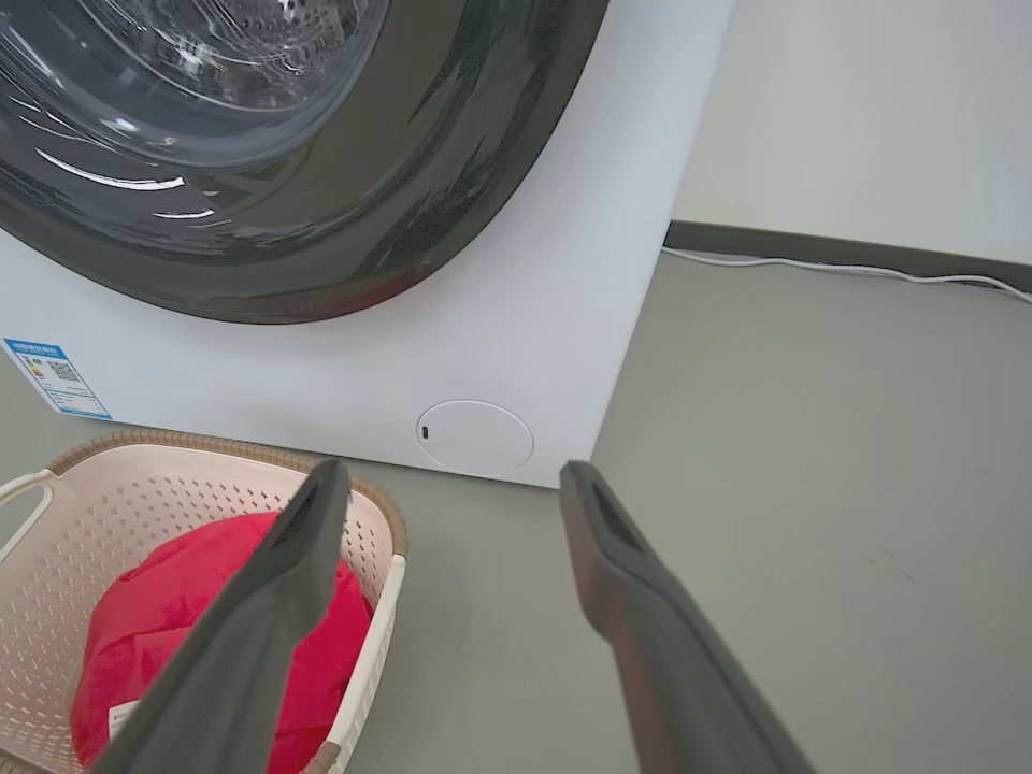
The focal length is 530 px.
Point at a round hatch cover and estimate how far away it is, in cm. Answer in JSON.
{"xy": [474, 438], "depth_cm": 54.0}
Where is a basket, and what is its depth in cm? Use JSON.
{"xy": [38, 603], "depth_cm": 40.4}
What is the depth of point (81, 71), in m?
0.342
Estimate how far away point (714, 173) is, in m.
0.905
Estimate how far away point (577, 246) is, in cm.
36.3
